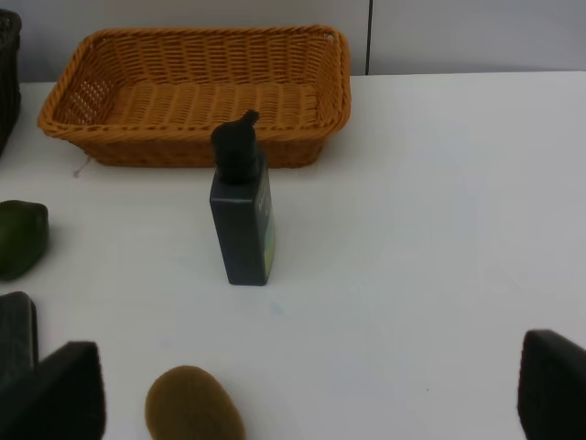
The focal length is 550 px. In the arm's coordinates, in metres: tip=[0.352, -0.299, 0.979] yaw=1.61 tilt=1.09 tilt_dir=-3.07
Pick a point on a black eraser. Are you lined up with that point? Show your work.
Black eraser: at (14, 331)
Where the gripper would land, going straight down: below the image
Error right in the image: about -0.231 m
Error up in the image: about 0.156 m
Image right, in the arm's axes = (cos(yaw), sin(yaw)) = (cos(1.61), sin(1.61)) = (-0.039, 0.999)
Image up, in the arm's axes = (-sin(yaw), cos(yaw)) = (-0.999, -0.039)
Move = error right * image right + error up * image up = -0.231 * (-0.039, 0.999) + 0.156 * (-0.999, -0.039) = (-0.147, -0.237) m
Goal = tip + move = (0.352, -0.299) + (-0.147, -0.237) = (0.205, -0.536) m
Length of the move = sqrt((-0.147)^2 + (-0.237)^2) = 0.279 m
Lined up (within 0.02 m)? 0.279 >= 0.02, so no
